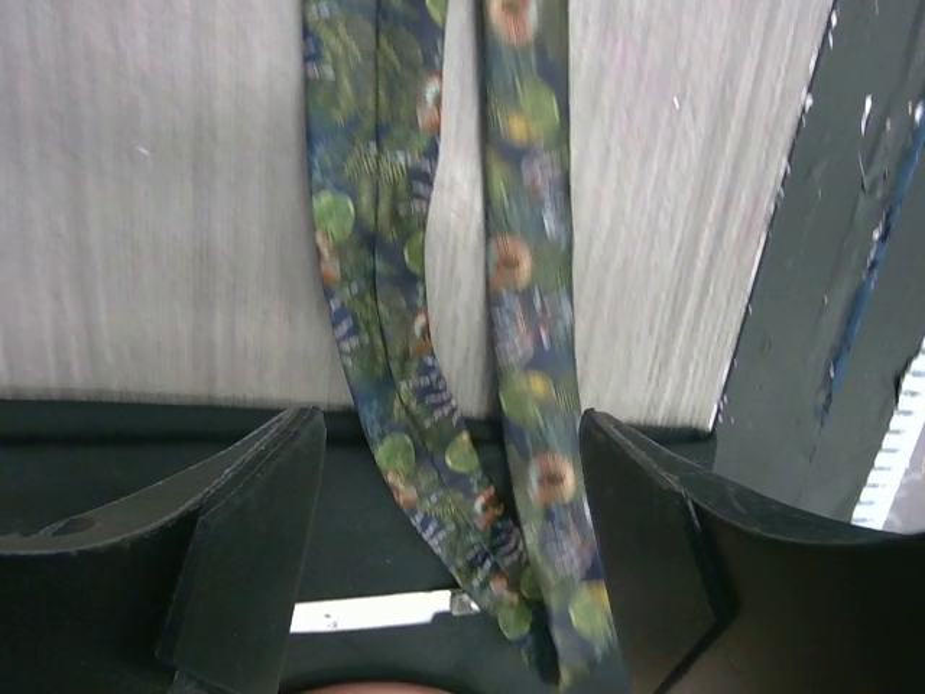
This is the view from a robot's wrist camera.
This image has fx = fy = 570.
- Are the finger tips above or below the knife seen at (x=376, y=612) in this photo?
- above
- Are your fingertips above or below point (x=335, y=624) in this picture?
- above
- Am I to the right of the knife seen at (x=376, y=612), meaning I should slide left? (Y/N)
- Y
